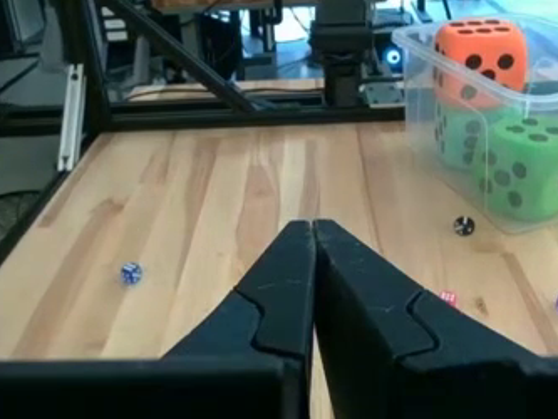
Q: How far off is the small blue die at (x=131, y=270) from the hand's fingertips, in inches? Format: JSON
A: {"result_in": 16.8}
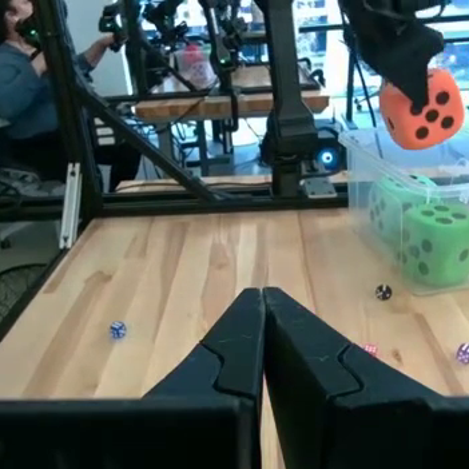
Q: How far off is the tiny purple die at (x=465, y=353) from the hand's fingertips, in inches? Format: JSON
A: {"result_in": 15.9}
